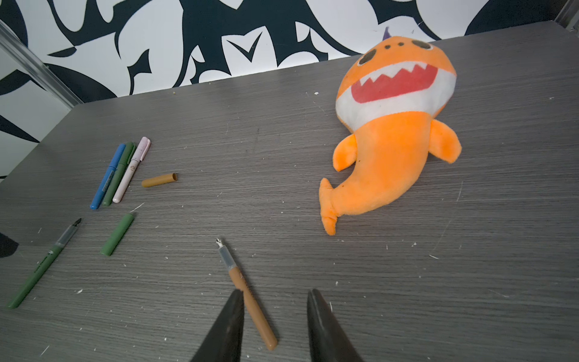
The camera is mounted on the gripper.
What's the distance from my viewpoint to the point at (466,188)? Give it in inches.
Estimated at 8.8 inches.
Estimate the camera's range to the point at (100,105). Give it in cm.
It's about 57.9 centimeters away.
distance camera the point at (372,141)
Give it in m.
Maybe 0.216 meters.
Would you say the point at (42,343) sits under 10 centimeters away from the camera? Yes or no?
no
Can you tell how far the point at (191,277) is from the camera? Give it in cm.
The camera is 24.1 centimeters from the point at (191,277).
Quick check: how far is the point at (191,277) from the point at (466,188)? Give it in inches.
Around 12.9 inches, point to point.
